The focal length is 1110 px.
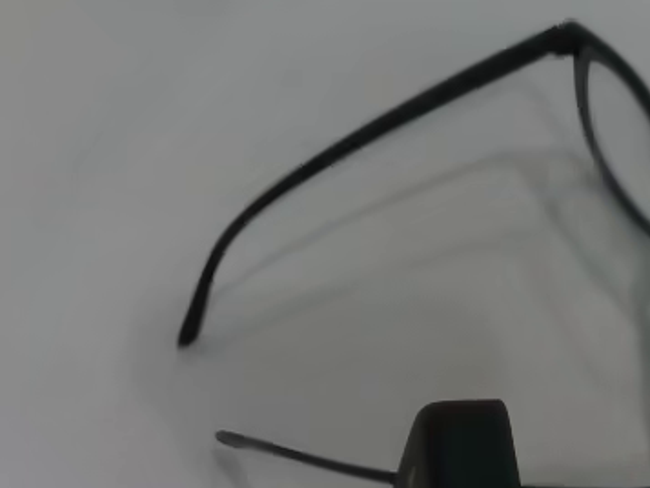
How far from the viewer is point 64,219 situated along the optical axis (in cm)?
37.2

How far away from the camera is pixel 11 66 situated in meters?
0.419

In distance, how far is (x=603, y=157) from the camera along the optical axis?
34.8cm

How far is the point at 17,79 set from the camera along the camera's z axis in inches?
16.32

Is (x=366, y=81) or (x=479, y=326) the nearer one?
(x=479, y=326)

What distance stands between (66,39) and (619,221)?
0.217 metres

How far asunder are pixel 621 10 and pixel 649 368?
0.439ft

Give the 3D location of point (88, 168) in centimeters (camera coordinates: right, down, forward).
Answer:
(-8.3, -2.7, 38.3)

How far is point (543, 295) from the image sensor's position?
0.325 metres

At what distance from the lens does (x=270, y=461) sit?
12.21 inches

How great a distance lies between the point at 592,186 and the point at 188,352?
0.432ft

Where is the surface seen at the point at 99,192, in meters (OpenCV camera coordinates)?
(-0.078, -0.018, 0.377)

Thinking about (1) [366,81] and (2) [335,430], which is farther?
(1) [366,81]

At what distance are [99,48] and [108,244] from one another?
93mm

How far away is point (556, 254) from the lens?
0.332 meters

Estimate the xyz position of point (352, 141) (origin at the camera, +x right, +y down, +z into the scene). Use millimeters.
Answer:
(9, -34, 369)

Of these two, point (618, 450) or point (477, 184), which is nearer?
point (618, 450)

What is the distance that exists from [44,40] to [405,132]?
0.495 feet

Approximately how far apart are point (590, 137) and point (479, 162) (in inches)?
1.34

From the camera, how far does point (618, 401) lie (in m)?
0.303

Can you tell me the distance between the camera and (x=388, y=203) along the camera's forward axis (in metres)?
0.353
